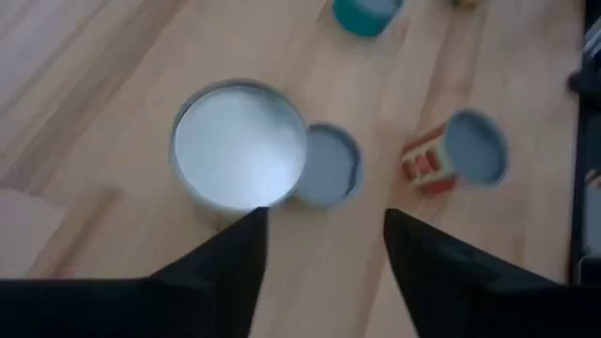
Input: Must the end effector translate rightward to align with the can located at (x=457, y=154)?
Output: Yes.
